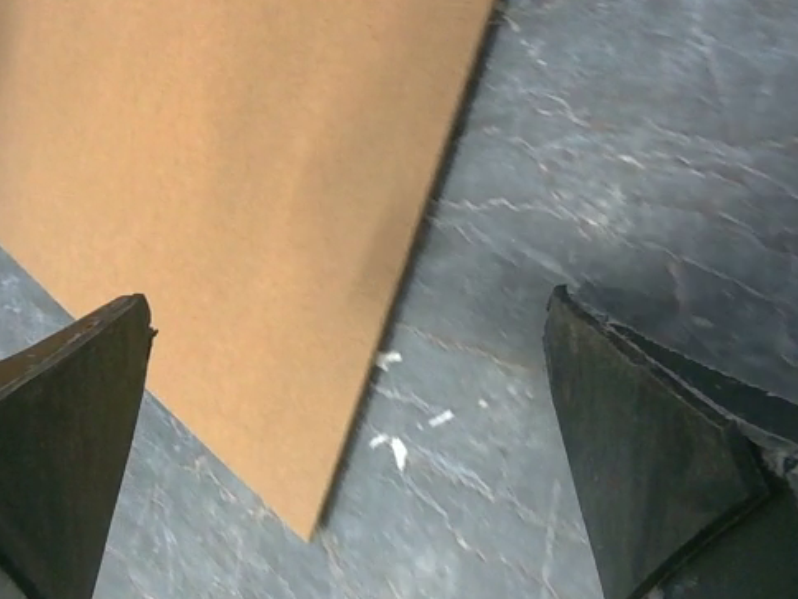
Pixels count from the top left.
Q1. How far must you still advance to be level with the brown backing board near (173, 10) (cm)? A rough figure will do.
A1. The brown backing board near (173, 10) is 11 cm ahead.

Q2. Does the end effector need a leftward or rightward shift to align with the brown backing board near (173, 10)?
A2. Pretty sure it's left.

